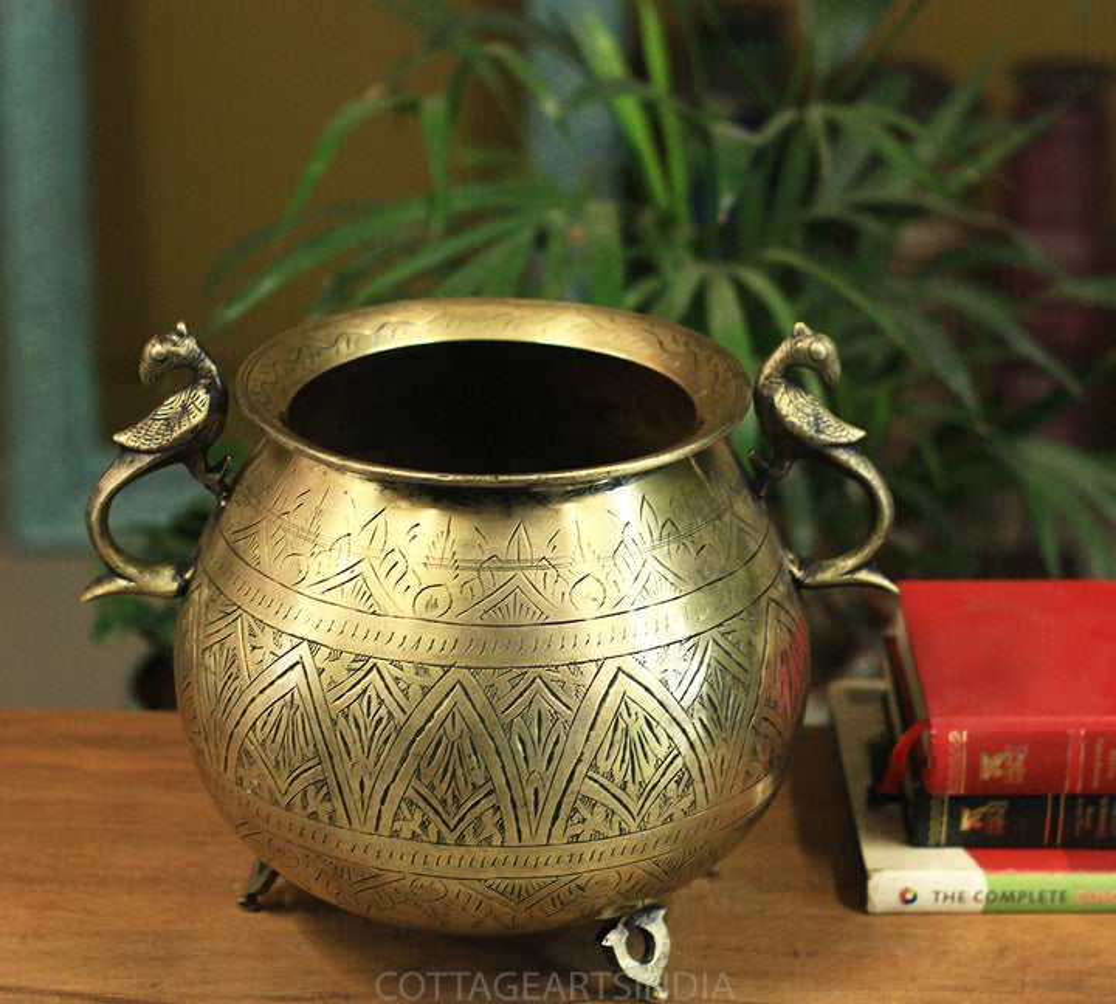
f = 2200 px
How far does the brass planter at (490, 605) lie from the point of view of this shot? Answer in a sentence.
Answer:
Relative to the camera, the brass planter at (490, 605) sits at a depth of 0.804 meters.
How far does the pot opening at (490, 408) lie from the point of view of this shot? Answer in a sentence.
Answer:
Relative to the camera, the pot opening at (490, 408) sits at a depth of 0.975 meters.
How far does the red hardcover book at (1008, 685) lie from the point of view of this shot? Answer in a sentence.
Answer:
Relative to the camera, the red hardcover book at (1008, 685) sits at a depth of 0.939 meters.
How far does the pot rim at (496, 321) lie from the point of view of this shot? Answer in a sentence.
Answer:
Relative to the camera, the pot rim at (496, 321) sits at a depth of 0.952 meters.
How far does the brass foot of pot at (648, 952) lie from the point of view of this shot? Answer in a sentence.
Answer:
Relative to the camera, the brass foot of pot at (648, 952) sits at a depth of 0.882 meters.
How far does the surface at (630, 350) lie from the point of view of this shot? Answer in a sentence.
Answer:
Relative to the camera, the surface at (630, 350) sits at a depth of 0.937 meters.
